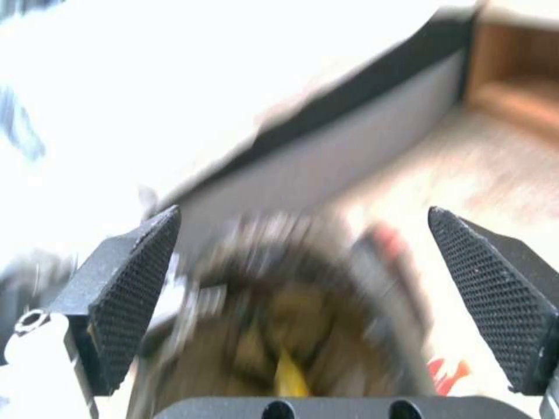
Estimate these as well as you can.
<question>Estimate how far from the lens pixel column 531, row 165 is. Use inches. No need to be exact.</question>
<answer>34 in</answer>
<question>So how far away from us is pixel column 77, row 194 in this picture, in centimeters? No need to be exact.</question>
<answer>51 cm</answer>
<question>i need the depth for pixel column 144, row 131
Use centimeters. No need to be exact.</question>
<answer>54 cm</answer>
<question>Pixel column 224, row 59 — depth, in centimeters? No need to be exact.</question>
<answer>57 cm</answer>
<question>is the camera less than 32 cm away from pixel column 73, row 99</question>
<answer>no</answer>
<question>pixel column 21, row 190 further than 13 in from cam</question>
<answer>yes</answer>
